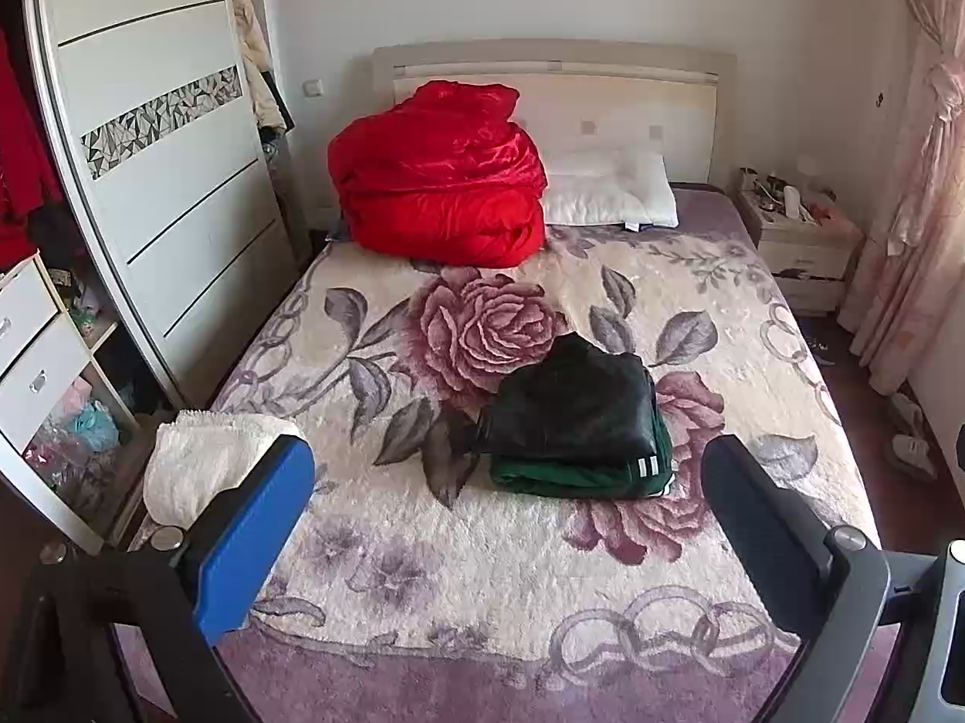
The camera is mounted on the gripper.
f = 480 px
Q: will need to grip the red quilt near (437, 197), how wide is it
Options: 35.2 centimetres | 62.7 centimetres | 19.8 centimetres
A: 62.7 centimetres
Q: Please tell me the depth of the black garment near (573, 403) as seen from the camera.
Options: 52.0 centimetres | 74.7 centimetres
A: 74.7 centimetres
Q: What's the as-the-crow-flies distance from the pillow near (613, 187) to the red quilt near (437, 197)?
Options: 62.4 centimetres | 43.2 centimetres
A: 62.4 centimetres
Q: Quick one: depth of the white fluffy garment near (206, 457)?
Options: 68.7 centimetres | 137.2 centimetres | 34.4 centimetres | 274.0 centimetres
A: 68.7 centimetres
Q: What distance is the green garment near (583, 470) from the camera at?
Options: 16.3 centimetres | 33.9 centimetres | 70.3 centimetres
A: 70.3 centimetres
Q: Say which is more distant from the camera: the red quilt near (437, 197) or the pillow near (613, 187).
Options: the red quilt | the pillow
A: the pillow
